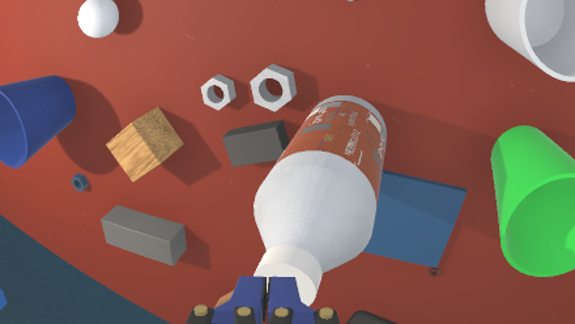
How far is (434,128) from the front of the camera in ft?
1.01

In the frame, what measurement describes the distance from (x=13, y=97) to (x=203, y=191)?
21.8 centimetres

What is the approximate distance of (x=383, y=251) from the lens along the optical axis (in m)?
0.37

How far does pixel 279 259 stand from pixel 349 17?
20.0 cm

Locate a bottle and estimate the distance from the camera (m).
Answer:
(322, 194), 0.198 m

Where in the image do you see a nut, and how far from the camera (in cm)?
(265, 94), 32.8 cm

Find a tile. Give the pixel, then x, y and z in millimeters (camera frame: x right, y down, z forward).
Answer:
(414, 218), at (114, 51, 342)

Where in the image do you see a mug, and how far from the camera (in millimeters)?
(559, 17), 234 millimeters

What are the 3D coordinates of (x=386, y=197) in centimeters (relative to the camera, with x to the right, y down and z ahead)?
(8.7, 3.2, 34.1)

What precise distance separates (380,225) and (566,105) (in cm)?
19.6

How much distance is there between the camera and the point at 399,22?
279 millimetres

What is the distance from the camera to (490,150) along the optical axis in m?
0.30

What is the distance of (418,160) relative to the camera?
1.060ft

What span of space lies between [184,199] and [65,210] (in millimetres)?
218

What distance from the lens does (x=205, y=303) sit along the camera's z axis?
488 millimetres

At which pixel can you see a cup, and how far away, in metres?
[552,210], 0.256 metres

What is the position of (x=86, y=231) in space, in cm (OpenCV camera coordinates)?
(-27.9, 9.8, 50.0)

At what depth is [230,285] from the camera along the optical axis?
457mm

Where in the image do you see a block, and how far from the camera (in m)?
[256, 143], 0.336 m

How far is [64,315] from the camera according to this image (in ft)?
7.07
